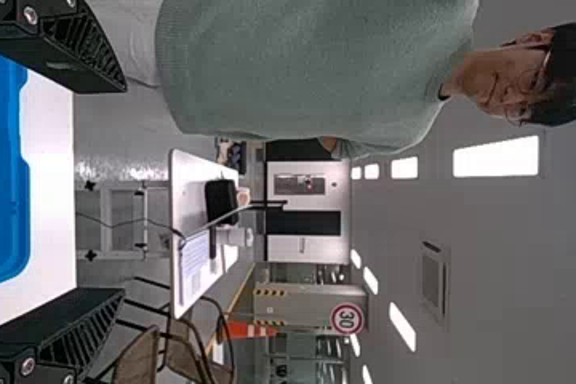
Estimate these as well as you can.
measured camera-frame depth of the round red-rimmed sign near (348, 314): 477.9 centimetres
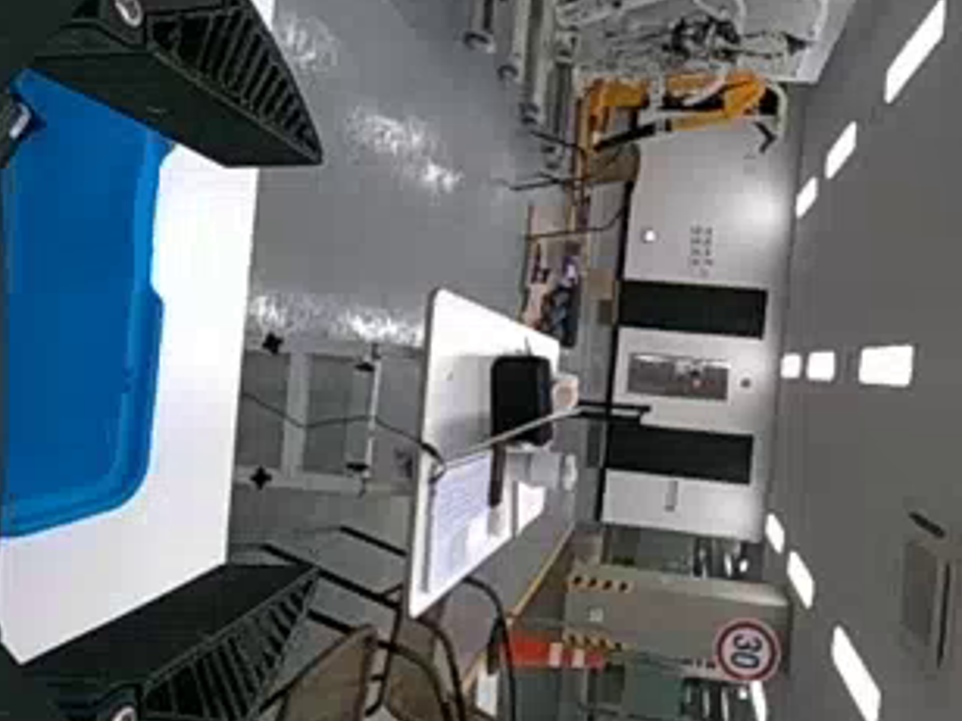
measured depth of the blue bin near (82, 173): 36.5 centimetres
